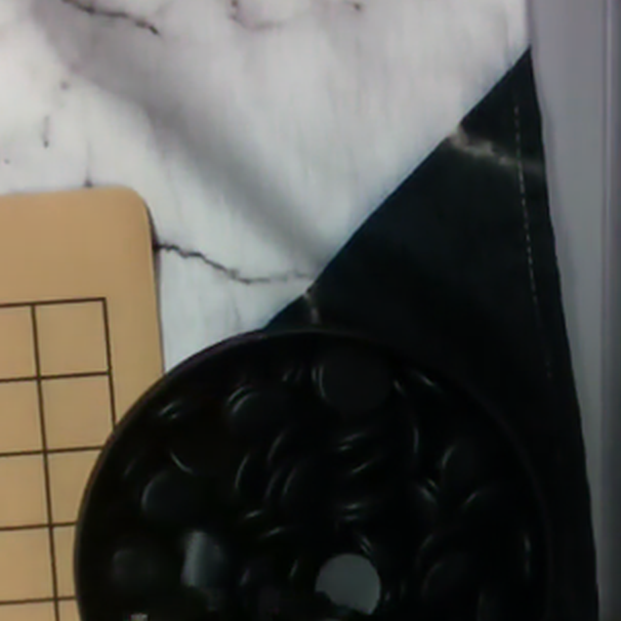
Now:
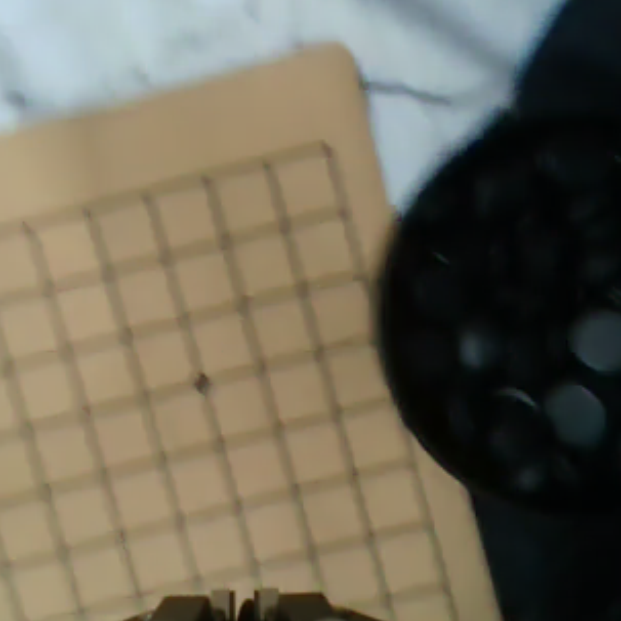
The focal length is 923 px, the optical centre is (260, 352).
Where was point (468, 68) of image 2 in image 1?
[271, 247]
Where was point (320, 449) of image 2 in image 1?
out of view
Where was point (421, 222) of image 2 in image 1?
[160, 419]
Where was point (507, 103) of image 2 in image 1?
[307, 295]
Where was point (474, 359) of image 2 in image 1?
[197, 584]
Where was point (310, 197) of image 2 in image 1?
[75, 349]
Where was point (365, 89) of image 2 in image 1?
[158, 247]
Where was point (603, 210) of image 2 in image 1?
[368, 443]
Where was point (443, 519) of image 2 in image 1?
out of view
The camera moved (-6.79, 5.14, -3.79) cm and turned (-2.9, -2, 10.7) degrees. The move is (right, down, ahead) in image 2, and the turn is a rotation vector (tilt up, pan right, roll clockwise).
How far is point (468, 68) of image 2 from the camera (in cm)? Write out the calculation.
Match in image 1: (271, 247)
Lens distortion: small
Without the rotation = (271, 247) rotated by (2.9, 2, -10.7) degrees = (279, 196)
Parallax in x = 279 - 468 = -189 px
Pixels from centre = 279 - 260 = 19 px
Depth = (focal length * move right - pixels from centre * move ahead) / parallax = (923 * (-6.79) - 19 * (-3.79)) / (-189) = (-6267.17 - (-72.01)) / (-189) = -6195.16 / (-189) = 32.8 cm
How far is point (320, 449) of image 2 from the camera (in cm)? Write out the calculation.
Match in image 1: out of view, so can't triangulate
Estimated depth ≈ 34.4 cm
